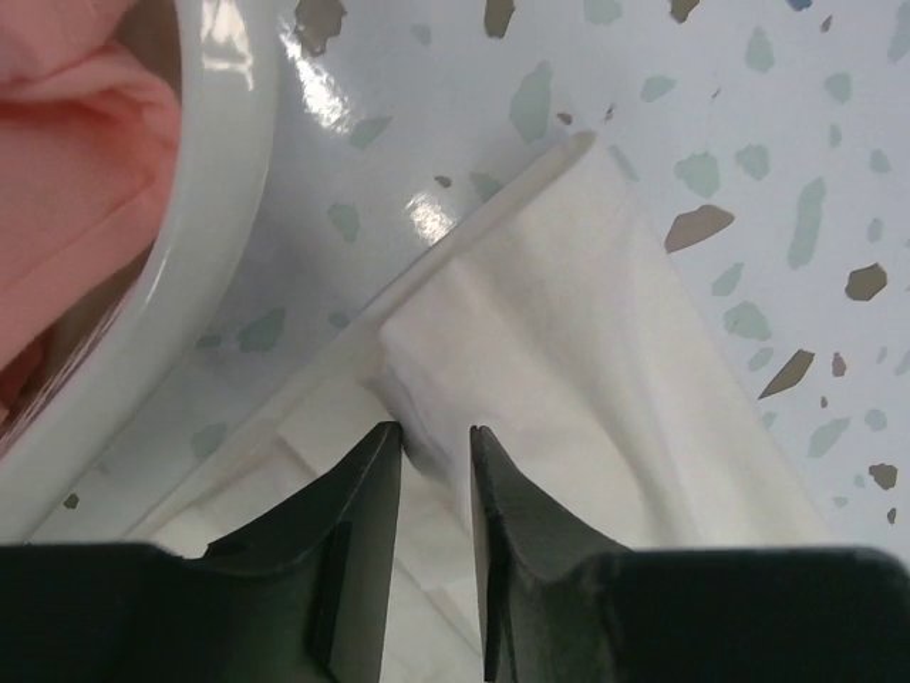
- Horizontal alignment with the white cloth at x=545, y=326 requires moving which way, left or right?
- Right.
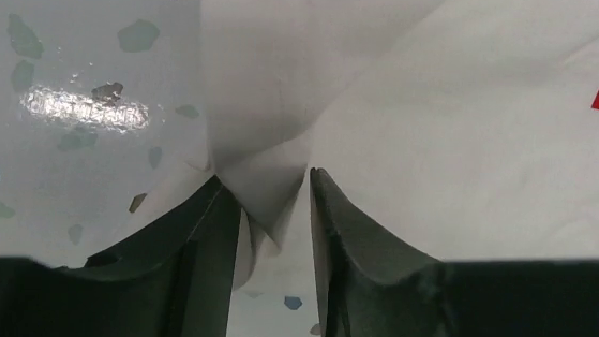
- Horizontal alignment with the cloth at x=417, y=10 requires moving which way, left or right?
- Right.
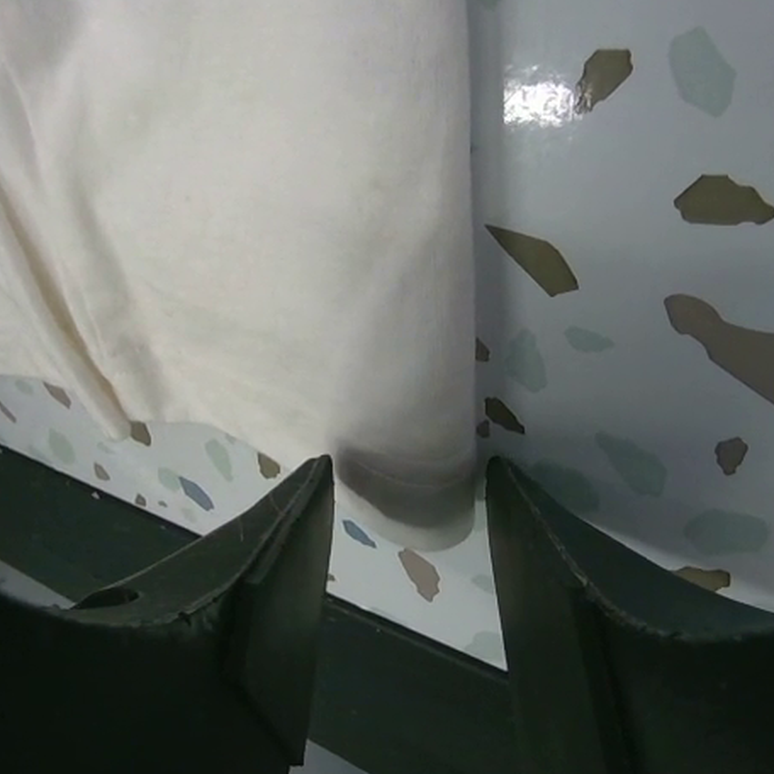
- Horizontal alignment with the white cloth at x=170, y=196 requires moving which way, left or right?
- Left.
